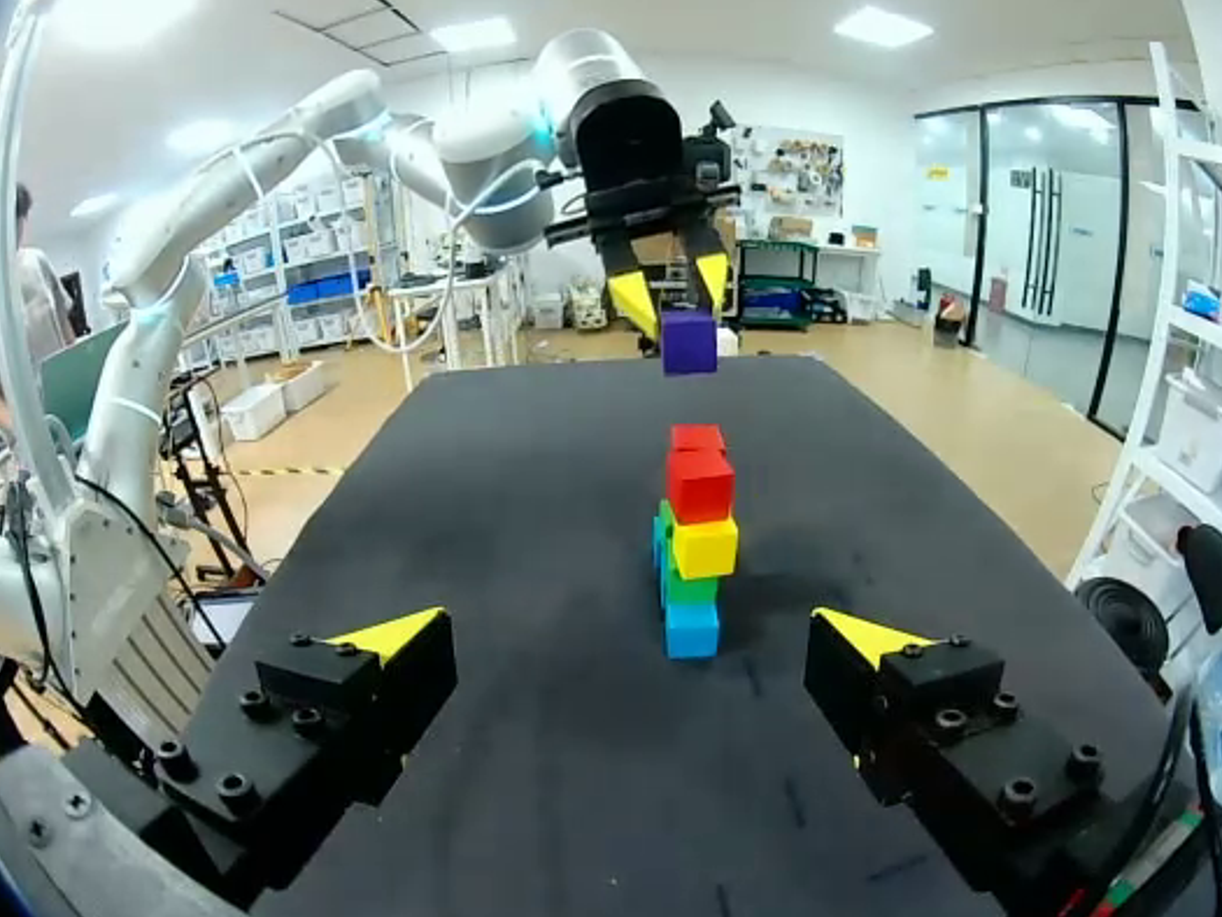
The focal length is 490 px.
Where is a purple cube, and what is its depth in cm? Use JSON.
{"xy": [687, 340], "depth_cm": 25.8}
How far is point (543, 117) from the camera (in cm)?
36.1
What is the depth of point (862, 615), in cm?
30.9
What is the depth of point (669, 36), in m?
3.010
